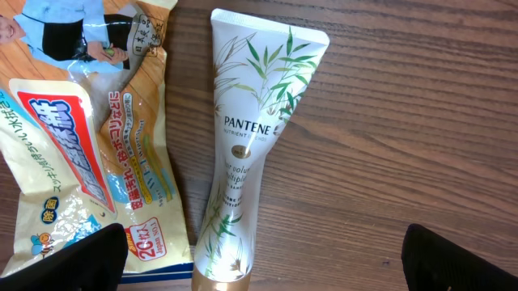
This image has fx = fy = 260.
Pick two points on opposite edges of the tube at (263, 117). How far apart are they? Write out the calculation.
Physical size ≈ 17.9 cm
Edge pixels: (253, 264), (270, 21)
Size in the image = √((270 - 253)² + (264 - 21)²) = 244 px
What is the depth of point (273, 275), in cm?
25.9
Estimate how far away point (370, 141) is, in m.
0.224
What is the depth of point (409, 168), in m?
0.236
